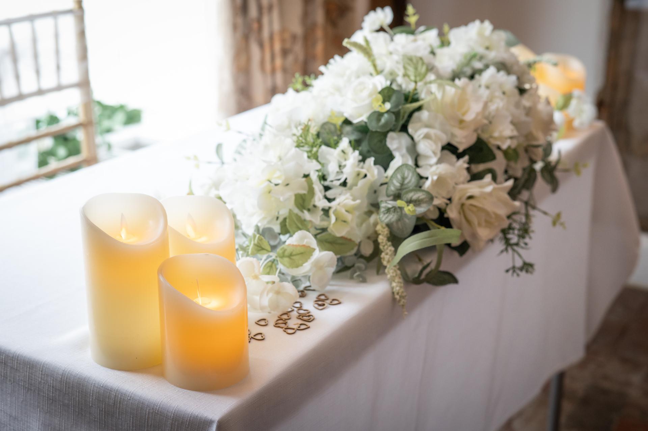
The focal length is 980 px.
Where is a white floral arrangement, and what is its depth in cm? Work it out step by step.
Location: (390, 161)
Edge pixels: (238, 239), (536, 89)
Size in the image = sqrt((536 - 238)**2 + (239 - 89)**2) = 334 px
Real size ~ 40.0 cm
Distance from the camera = focal length * real size / size in the image = 980 * 40.0 / 334 = 117.4 cm
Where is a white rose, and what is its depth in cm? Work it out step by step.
Location: (481, 210)
Edge pixels: (461, 235), (509, 179)
Size in the image = sqrt((509 - 461)**2 + (235 - 179)**2) = 74 px
Real size ~ 8.7 cm
Distance from the camera = focal length * real size / size in the image = 980 * 8.7 / 74 = 115.2 cm
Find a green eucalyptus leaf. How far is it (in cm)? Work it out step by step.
Location: (426, 242)
Edge pixels: (389, 262), (459, 230)
Size in the image = sqrt((459 - 389)**2 + (262 - 230)**2) = 77 px
Real size ~ 8.3 cm
Distance from the camera = focal length * real size / size in the image = 980 * 8.3 / 77 = 105.6 cm
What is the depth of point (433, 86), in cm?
123.6
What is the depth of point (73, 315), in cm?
105.7
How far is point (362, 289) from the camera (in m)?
1.105
